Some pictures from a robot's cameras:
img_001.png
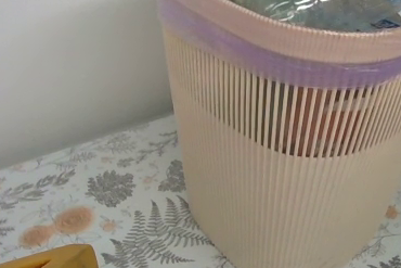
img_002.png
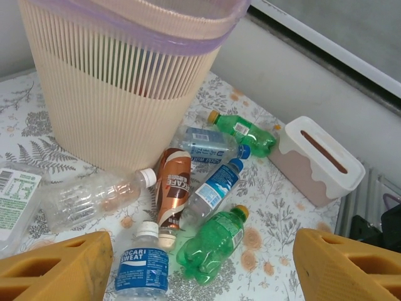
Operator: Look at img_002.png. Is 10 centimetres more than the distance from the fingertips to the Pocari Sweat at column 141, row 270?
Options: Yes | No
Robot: No
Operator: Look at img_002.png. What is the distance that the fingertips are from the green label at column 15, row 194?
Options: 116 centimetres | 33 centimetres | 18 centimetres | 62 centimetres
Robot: 33 centimetres
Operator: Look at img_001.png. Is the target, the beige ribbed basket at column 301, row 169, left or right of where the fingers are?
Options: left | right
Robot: right
